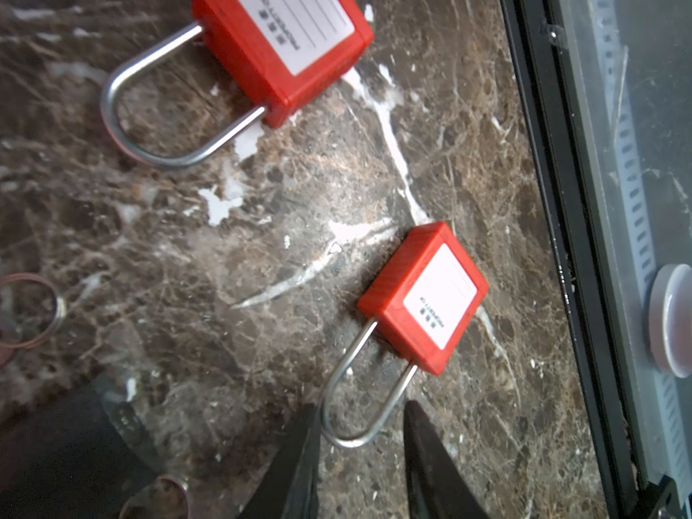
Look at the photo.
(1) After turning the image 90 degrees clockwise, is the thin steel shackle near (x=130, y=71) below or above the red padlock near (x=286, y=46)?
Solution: above
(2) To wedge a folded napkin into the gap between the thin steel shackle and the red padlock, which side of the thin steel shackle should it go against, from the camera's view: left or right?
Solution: right
